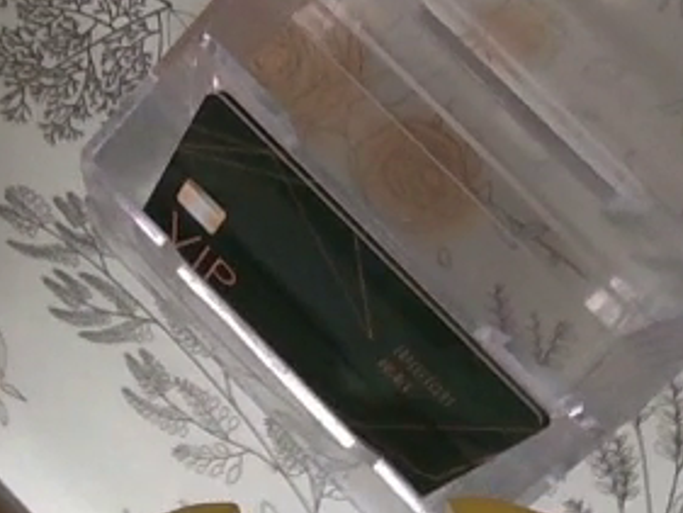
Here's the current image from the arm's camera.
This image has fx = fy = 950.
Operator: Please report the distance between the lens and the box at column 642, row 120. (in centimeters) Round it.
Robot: Approximately 21 cm
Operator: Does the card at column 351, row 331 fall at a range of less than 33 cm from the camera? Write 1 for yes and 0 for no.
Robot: 1
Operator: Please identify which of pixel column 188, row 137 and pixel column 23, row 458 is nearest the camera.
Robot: Pixel column 188, row 137
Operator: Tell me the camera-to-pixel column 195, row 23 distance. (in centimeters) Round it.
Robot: Approximately 22 cm
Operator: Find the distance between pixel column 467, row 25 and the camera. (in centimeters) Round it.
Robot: Approximately 22 cm
